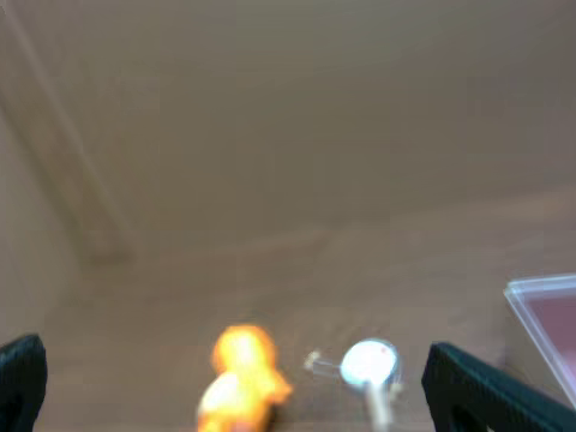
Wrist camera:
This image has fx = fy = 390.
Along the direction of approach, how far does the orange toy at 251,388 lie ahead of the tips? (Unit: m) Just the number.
0.176
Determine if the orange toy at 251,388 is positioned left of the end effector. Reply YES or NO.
NO.
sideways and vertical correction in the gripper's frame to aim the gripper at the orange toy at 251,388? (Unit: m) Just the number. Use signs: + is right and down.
(0.012, 0.221)
